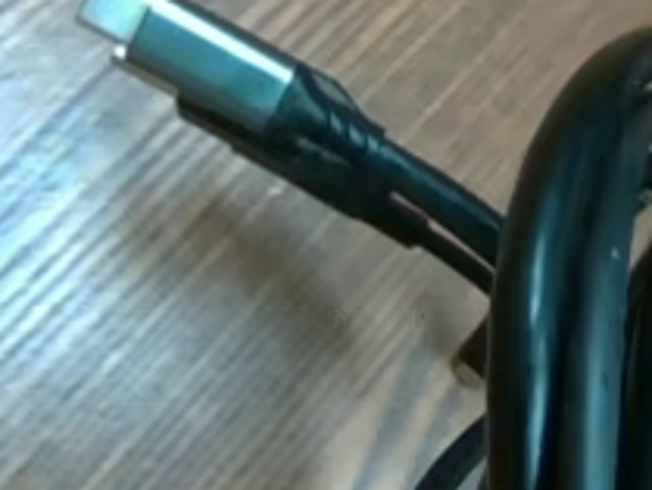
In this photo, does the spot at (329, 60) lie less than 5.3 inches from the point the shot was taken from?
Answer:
No.
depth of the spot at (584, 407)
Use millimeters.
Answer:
About 72 millimeters.
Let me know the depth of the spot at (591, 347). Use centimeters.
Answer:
About 7.4 centimeters.
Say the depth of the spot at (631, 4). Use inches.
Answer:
About 10.5 inches.
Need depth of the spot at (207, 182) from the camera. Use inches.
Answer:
About 9.1 inches.
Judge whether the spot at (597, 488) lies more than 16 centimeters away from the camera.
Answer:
No.
